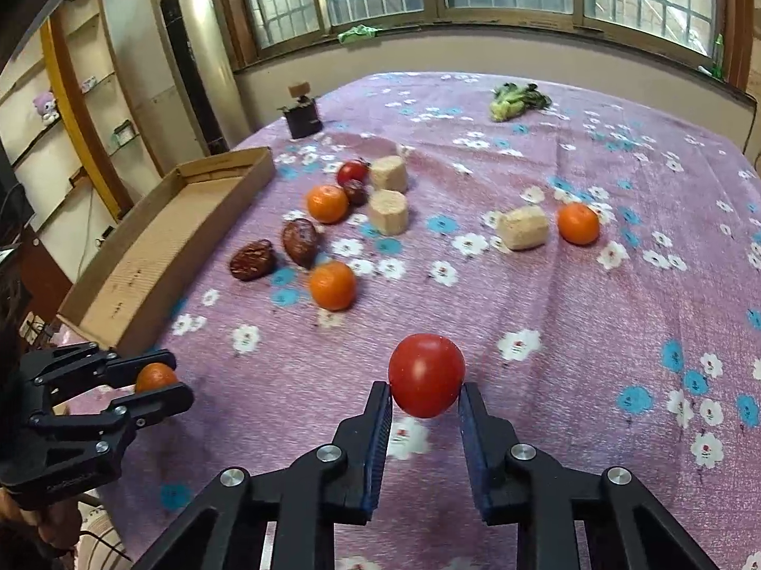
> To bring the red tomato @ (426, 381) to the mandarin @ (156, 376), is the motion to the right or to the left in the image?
left
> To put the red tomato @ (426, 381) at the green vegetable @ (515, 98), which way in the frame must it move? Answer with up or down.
up
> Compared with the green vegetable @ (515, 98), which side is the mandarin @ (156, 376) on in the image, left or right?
left
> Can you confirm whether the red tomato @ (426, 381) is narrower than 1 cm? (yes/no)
no
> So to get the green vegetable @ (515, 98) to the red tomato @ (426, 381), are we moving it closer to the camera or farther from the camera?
closer
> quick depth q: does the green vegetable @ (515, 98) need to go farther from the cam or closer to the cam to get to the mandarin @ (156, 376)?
closer
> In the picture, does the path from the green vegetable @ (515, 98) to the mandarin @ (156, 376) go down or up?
down
